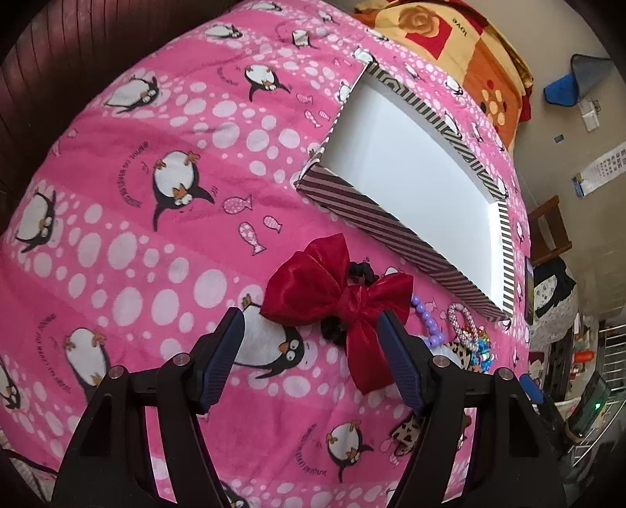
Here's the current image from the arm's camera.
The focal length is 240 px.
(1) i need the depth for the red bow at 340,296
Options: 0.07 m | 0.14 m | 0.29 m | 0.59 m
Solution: 0.14 m
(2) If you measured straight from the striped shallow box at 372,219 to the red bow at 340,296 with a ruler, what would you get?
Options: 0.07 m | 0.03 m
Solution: 0.07 m
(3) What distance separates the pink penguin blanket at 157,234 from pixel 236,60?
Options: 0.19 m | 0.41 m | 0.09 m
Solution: 0.19 m
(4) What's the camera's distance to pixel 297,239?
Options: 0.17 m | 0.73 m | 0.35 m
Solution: 0.17 m
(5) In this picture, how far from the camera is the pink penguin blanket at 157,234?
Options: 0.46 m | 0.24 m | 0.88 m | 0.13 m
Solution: 0.13 m
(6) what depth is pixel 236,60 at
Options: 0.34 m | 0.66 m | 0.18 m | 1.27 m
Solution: 0.18 m
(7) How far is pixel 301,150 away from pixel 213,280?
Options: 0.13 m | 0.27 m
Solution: 0.13 m
